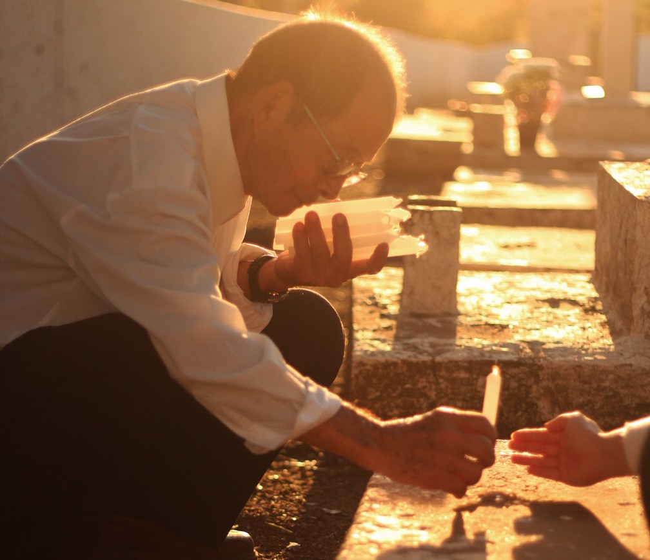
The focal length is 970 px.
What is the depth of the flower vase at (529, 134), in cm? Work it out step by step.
Edge pixels: (529, 120), (529, 152)
Real span ≈ 36.6 cm
Span in pixels = 152 - 120 = 32 px
Depth = focal length · real span / span in pixels = 970 · 36.6 / 32 = 1109.4 cm
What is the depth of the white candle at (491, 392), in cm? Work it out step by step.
Edge pixels: (497, 365), (489, 422)
Real span ≈ 10.7 cm
Span in pixels = √((497 - 489)² + (422 - 365)²) = 58 px
Depth = focal length · real span / span in pixels = 970 · 10.7 / 58 = 178.9 cm
